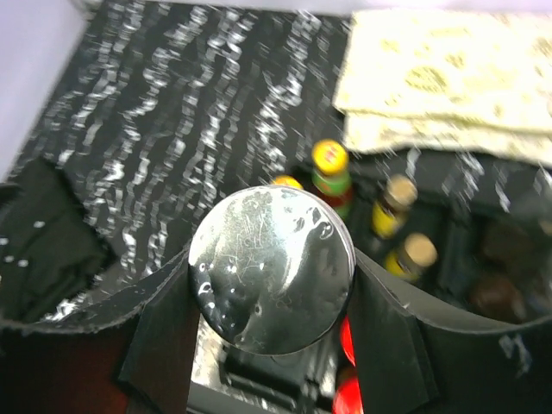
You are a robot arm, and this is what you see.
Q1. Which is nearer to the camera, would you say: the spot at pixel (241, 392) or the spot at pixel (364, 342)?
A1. the spot at pixel (364, 342)

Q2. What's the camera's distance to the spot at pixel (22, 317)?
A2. approximately 55.5 cm

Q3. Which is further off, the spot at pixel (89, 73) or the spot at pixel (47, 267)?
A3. the spot at pixel (89, 73)

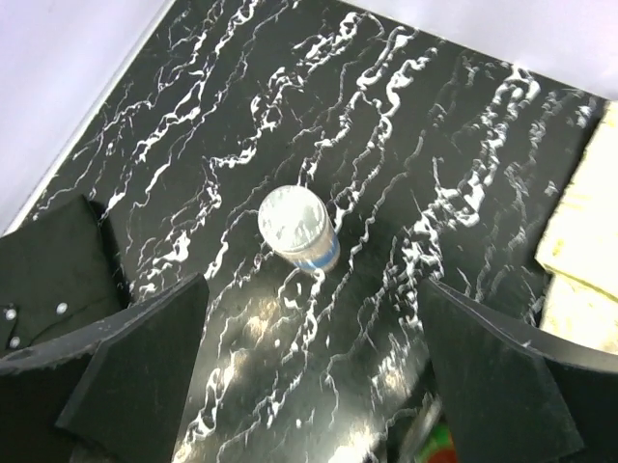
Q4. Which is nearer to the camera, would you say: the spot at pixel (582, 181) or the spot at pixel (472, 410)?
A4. the spot at pixel (472, 410)

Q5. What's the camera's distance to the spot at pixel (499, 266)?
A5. approximately 42.2 cm

